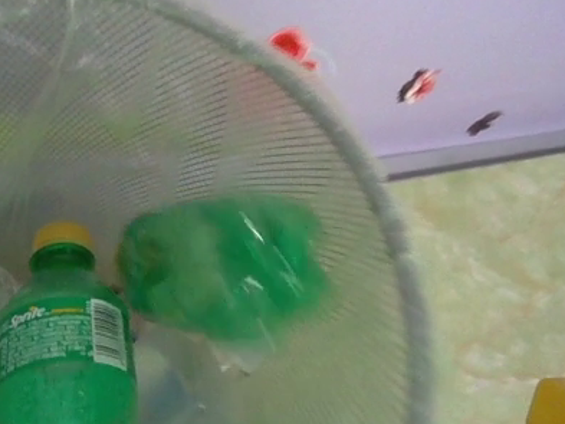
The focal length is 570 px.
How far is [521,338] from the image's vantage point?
532mm

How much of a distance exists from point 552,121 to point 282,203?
0.56 metres

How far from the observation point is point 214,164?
0.26 m

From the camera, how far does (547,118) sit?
67.4 cm

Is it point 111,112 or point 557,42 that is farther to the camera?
point 557,42

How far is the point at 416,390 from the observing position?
0.17 meters

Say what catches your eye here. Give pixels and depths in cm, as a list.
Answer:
- green bottle (59,411): 19.1 cm

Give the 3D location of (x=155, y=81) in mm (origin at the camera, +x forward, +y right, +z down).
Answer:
(245, -56, -58)

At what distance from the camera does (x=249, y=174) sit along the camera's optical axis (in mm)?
250

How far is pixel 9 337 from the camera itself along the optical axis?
0.21 meters

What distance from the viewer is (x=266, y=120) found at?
0.23 meters

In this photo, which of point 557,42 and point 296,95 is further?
point 557,42

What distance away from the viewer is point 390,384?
17.6 centimetres

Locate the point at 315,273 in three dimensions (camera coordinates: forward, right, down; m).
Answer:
(0.223, 0.012, 0.024)

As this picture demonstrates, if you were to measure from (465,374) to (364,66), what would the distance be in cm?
27.4

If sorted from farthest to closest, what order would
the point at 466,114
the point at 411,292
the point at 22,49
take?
the point at 466,114, the point at 22,49, the point at 411,292

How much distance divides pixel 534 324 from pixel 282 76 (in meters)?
0.43
